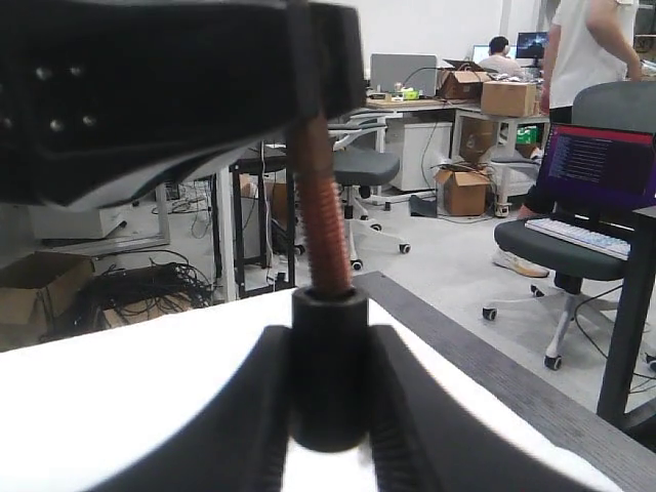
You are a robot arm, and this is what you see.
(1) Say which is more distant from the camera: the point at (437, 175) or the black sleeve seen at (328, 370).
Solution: That would be the point at (437, 175).
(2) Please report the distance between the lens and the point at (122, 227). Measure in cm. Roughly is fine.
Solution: 308 centimeters.
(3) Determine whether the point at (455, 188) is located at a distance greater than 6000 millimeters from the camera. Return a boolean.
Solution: false
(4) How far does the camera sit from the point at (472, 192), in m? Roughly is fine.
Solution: Looks like 3.29 meters.
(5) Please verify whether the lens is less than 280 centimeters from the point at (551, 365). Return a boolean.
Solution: true
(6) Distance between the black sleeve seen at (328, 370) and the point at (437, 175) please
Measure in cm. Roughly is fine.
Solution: approx 355 centimeters
